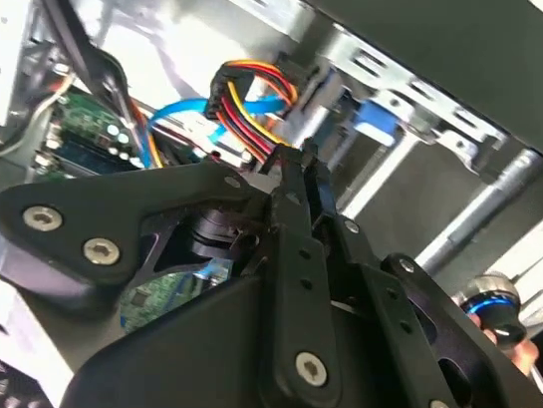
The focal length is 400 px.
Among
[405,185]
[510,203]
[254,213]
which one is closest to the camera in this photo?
[254,213]

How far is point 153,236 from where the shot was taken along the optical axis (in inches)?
3.64

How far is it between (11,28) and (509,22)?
175mm

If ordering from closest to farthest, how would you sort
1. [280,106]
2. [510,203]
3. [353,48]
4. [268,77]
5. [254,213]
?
[254,213], [353,48], [510,203], [268,77], [280,106]

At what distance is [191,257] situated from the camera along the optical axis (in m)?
0.106

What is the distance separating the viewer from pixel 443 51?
0.438ft

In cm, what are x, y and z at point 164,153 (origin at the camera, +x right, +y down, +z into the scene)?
(-7.4, -3.6, 27.5)

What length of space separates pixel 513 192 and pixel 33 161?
0.360 m

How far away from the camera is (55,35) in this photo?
7.14 inches

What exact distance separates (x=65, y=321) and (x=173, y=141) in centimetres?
23.2

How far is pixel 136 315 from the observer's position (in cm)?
43.7

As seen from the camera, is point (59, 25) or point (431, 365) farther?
point (59, 25)

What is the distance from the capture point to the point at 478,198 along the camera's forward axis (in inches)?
6.83

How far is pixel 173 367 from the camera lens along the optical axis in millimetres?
60

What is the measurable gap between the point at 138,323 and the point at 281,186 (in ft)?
1.261

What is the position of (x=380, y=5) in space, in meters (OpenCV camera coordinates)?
(0.035, -0.064, 0.126)

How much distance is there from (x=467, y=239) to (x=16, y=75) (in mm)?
203

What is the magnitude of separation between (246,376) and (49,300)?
0.116ft

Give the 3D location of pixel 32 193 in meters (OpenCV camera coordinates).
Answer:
(-0.044, -0.002, 0.072)

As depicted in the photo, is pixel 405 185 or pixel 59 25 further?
pixel 405 185

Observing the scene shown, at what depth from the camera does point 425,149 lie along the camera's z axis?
10.28 inches

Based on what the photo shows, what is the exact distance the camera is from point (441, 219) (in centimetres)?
20.1

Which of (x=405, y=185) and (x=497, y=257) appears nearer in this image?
(x=497, y=257)
